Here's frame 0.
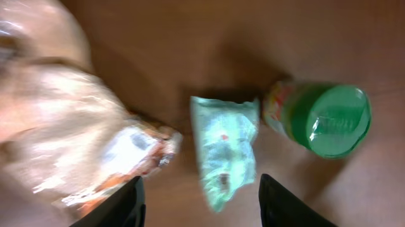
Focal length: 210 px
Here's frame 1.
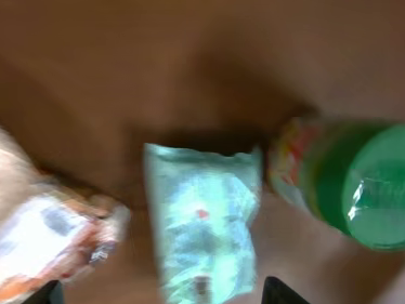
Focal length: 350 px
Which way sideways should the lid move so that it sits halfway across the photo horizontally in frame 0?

left

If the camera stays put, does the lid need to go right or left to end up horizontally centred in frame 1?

left

